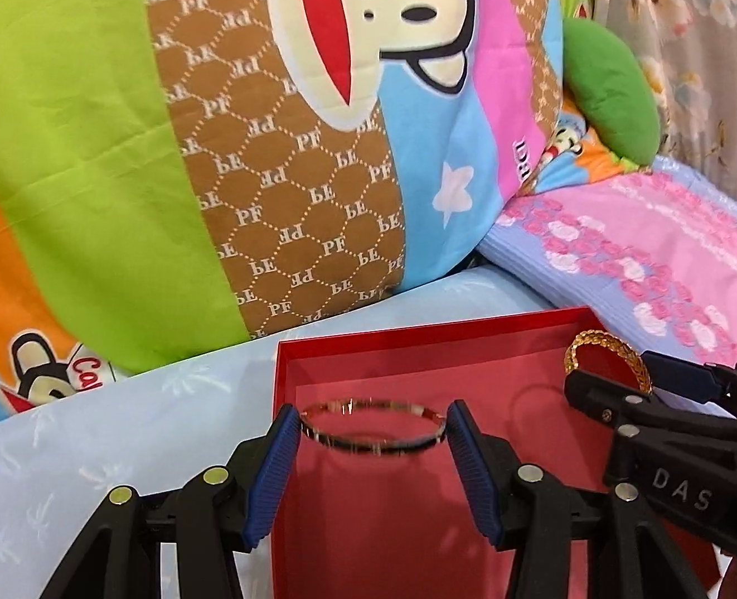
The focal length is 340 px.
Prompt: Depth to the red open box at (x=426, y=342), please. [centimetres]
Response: It's roughly 23.2cm from the lens.

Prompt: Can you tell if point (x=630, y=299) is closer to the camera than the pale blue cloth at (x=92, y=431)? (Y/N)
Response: N

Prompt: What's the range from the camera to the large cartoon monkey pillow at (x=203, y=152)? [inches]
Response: 7.2in from the camera.

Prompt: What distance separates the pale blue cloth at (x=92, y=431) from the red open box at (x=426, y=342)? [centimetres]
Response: It's about 27.5cm.

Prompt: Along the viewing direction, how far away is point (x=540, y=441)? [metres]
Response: About 0.200m.

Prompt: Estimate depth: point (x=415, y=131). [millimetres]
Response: Somewhere near 238mm.

